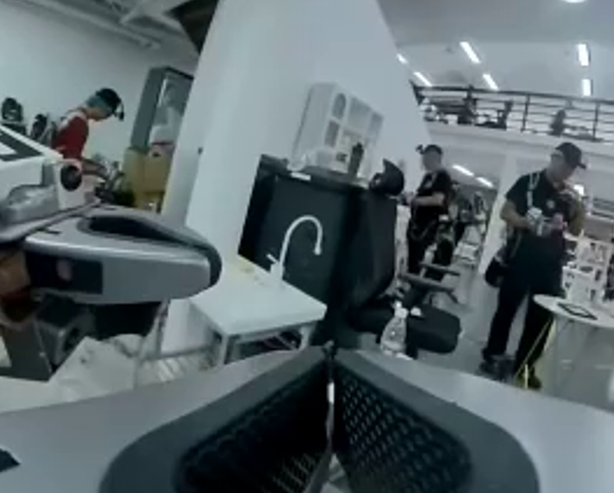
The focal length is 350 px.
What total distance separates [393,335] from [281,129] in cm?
242.5

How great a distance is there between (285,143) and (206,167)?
1.449 meters

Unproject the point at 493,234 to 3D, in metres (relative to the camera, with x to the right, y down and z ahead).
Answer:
(3.432, -0.126, 6.040)

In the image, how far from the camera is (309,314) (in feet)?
4.735

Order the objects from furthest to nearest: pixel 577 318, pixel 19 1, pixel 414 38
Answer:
1. pixel 414 38
2. pixel 19 1
3. pixel 577 318

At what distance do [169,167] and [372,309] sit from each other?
1959 millimetres

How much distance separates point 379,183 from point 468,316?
98.79 inches

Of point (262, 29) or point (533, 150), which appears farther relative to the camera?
point (533, 150)

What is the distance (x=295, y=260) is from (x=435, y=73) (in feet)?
27.579

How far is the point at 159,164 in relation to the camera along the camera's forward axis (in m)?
2.634

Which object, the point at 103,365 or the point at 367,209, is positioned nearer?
the point at 367,209

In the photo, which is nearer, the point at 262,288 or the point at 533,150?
the point at 262,288

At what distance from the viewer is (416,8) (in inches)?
251.31

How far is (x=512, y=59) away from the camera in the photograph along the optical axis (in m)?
6.767

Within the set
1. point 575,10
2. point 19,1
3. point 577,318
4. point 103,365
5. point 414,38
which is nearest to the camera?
point 577,318

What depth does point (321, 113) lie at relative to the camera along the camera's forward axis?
10.055 ft

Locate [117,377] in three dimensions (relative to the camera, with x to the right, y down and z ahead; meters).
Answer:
(-1.009, 0.728, 1.799)

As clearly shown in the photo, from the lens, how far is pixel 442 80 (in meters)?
8.109

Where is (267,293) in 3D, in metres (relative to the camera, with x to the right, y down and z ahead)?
(-0.166, 0.198, 1.501)

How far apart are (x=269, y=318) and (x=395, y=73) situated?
154.71 inches

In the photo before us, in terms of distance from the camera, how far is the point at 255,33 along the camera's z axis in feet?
5.356

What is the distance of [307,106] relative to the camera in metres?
3.131

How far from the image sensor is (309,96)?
10.192ft
